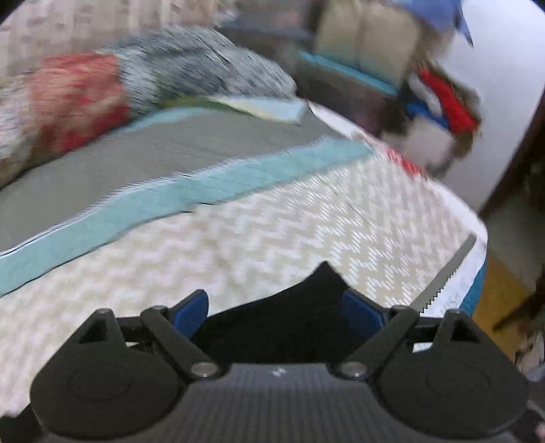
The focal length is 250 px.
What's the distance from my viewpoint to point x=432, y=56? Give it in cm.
About 44.0cm.
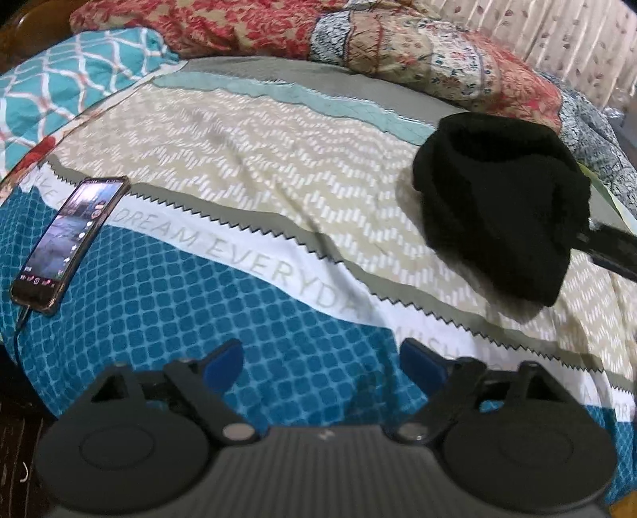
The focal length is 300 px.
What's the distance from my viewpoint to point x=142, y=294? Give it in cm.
About 18.2cm.
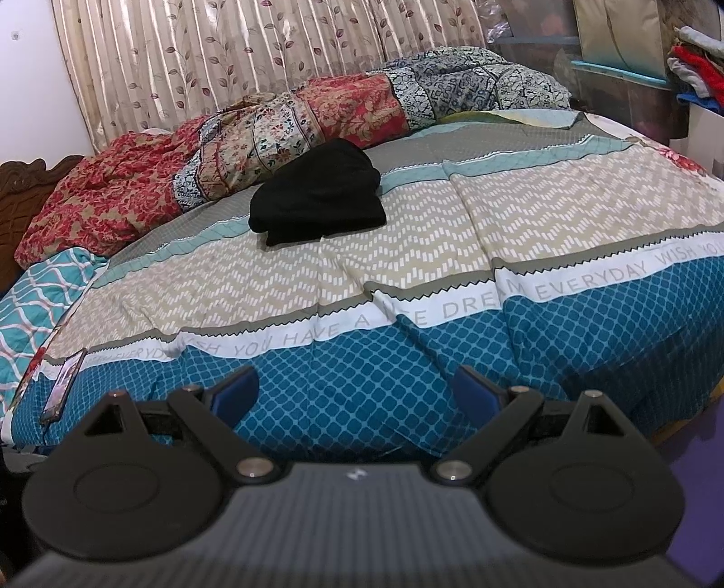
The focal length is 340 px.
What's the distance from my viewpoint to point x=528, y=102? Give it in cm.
About 67.7cm.
